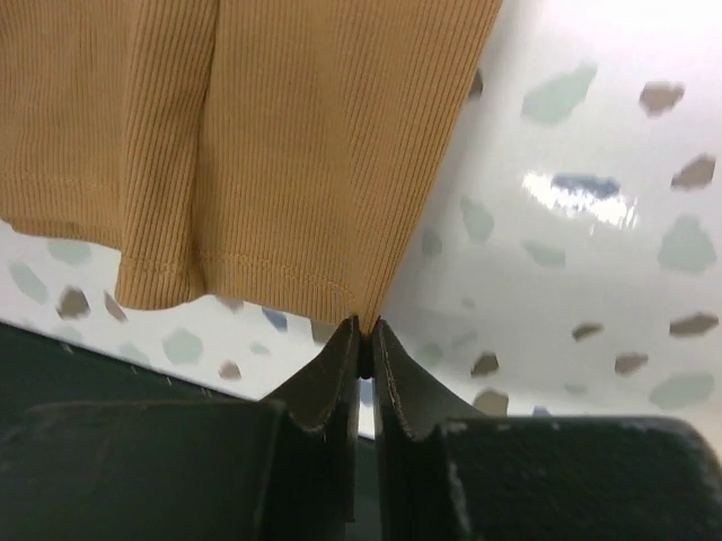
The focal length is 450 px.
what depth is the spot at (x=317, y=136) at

In camera coordinates, the spot at (x=317, y=136) has a depth of 12.7 cm.

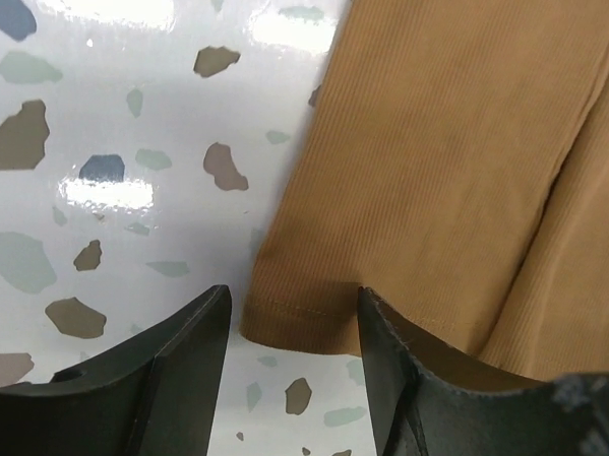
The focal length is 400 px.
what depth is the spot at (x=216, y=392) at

In camera coordinates, the spot at (x=216, y=392) has a depth of 12.5 cm.

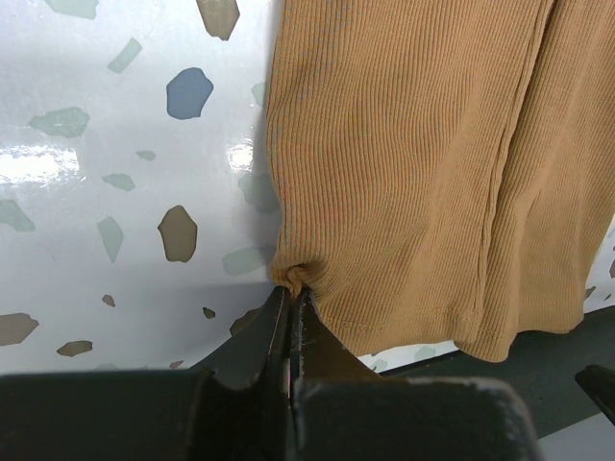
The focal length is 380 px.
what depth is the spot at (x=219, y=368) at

In camera coordinates, the spot at (x=219, y=368) has a depth of 7.3 cm.

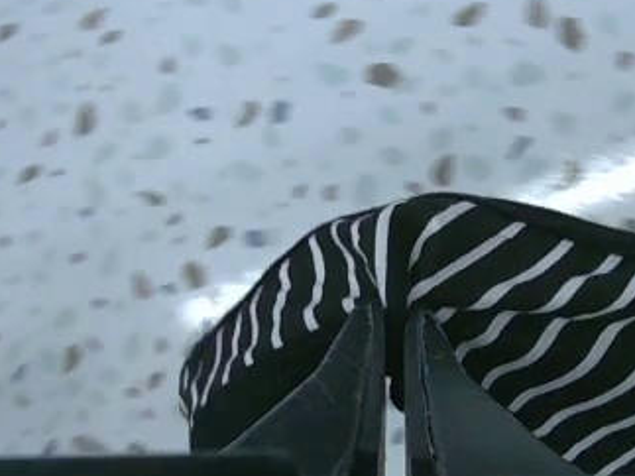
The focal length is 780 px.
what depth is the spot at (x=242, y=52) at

In camera coordinates, the spot at (x=242, y=52) has a depth of 50.8 cm.

